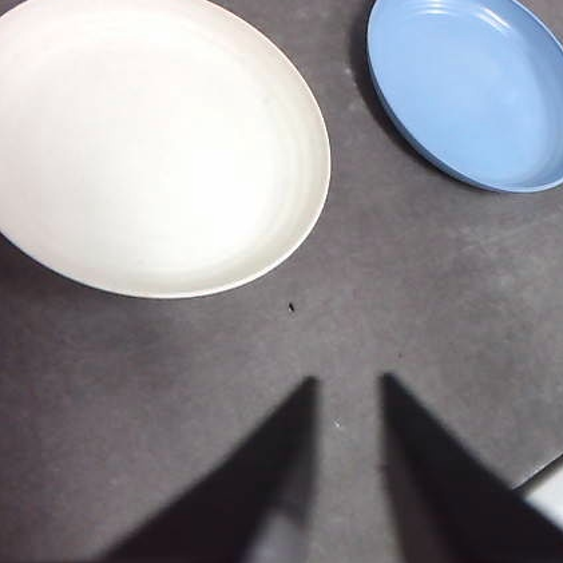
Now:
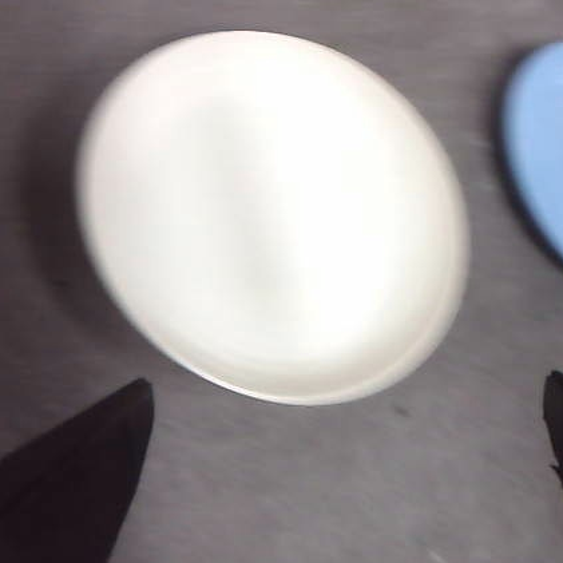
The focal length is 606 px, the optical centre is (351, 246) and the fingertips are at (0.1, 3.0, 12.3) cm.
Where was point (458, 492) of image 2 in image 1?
[352, 369]
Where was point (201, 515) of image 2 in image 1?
[102, 415]
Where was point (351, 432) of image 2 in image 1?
[245, 329]
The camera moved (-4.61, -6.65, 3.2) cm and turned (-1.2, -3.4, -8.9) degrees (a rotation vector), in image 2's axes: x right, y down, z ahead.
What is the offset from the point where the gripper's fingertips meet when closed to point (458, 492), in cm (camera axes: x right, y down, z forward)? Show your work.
Same point in image 1: (352, 369)
Lens distortion: small
Corrected for the turn = (352, 369) rotated by (1.2, 3.4, 8.9) degrees = (370, 357)
Shift in y = 357 - 492 = -135 px
Pixels from centre = 357 - 246 = 111 px
Depth = (focal length × move down - pixels from centre × move ahead) / shift = (606 × (-6.65) - 111 × 3.2) / (-135) = (-4029.9 - 355.2) / (-135) = -4385.1 / (-135) = 32.5 cm
Right of the camera = (x - centre x) × depth / focal length = (458 - 351) × 32.5 / 606 = 5.7 cm
Down from the camera = (y - centre y) × depth / focal length = (492 - 246) × 32.5 / 606 = 13.2 cm
Offset = (right, down, depth) - fingertips = (5.7, 13.2, 32.5) - (0.1, 3.0, 12.3) = (5.6, 10.2, 20.2) cm
Is that point where the fingertips would close? no
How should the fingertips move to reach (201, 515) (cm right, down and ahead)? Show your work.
Same point in image 1: (102, 415)
Lens distortion: small
Corrected for the turn = (102, 415) rotated by (1.2, 3.4, 8.9) degrees = (123, 361)
Shift in y = 361 - 515 = -154 px
Pixels from centre = 361 - 246 = 115 px
Depth = (focal length × move down - pixels from centre × move ahead) / shift = (606 × (-6.65) - 115 × 3.2) / (-154) = (-4029.9 - 368) / (-154) = -4397.9 / (-154) = 28.6 cm
Right of the camera = (x - centre x) × depth / focal length = (201 - 351) × 28.6 / 606 = -7.1 cm
Down from the camera = (y - centre y) × depth / focal length = (515 - 246) × 28.6 / 606 = 12.7 cm
Offset = (right, down, depth) - fingertips = (-7.1, 12.7, 28.6) - (0.1, 3.0, 12.3) = (-7.2, 9.7, 16.3) cm
Is that point where the fingertips would close? no
